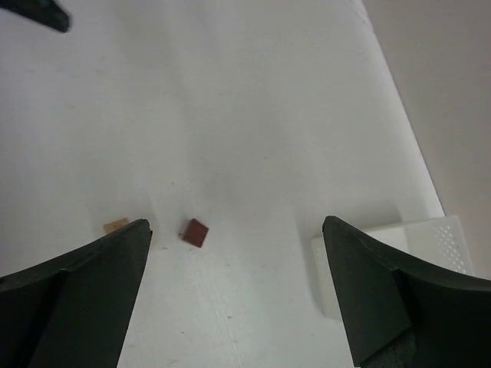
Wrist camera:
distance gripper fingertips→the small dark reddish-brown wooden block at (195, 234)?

Looks like 25.9 cm.

